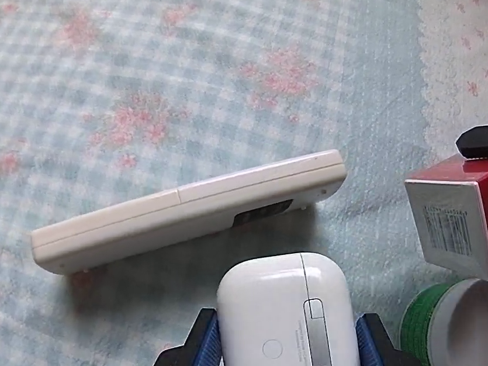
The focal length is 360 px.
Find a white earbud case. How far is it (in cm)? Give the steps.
Pixel: (287, 339)
Edges: (222, 352), (356, 333)
Apparent size = √((356 - 222)² + (352 - 333)²) = 135 px
True size ≈ 4.2 cm
Depth = focal length × true size / apparent size = 360 × 4.2 / 135 = 11.2 cm
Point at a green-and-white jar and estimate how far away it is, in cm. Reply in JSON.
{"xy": [466, 334], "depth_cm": 18.1}
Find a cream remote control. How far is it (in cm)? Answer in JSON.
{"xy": [188, 211], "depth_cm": 16.1}
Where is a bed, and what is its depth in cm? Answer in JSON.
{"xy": [56, 47], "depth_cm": 21.6}
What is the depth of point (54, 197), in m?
0.193
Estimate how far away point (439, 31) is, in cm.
31.1
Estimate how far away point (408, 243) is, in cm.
24.2
